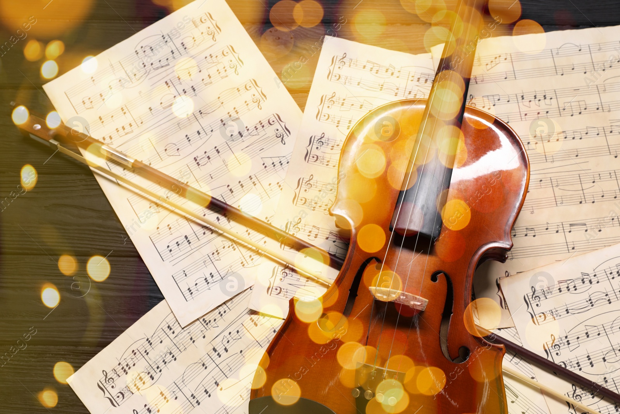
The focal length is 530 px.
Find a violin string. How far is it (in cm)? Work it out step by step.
Position in the image: (396, 220)
Edges: (374, 367), (433, 94)
Apparent size = sqrt((433 - 374)**2 + (367 - 94)**2) = 279 px
Actual size ~ 23.2 cm
Distance from the camera = focal length * actual size / apparent size = 530 * 23.2 / 279 = 44.1 cm
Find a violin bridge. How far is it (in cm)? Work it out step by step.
Position in the image: (398, 297)
Edges: (368, 288), (427, 304)
Apparent size = sqrt((427 - 368)**2 + (304 - 288)**2) = 61 px
Actual size ~ 4.5 cm
Distance from the camera = focal length * actual size / apparent size = 530 * 4.5 / 61 = 39.1 cm
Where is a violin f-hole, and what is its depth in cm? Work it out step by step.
Position in the image: (448, 319)
Edges: (440, 270), (456, 363)
Apparent size = sqrt((456 - 440)**2 + (363 - 270)**2) = 94 px
Actual size ~ 7.2 cm
Distance from the camera = focal length * actual size / apparent size = 530 * 7.2 / 94 = 40.6 cm
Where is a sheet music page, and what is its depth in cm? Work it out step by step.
Position in the image: (323, 144)
Edges: (265, 310), (377, 47)
Apparent size = sqrt((377 - 265)**2 + (310 - 47)**2) = 286 px
Actual size ~ 27.7 cm
Distance from the camera = focal length * actual size / apparent size = 530 * 27.7 / 286 = 51.3 cm
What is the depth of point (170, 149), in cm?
52.2
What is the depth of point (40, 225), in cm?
51.5
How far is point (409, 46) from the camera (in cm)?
53.0
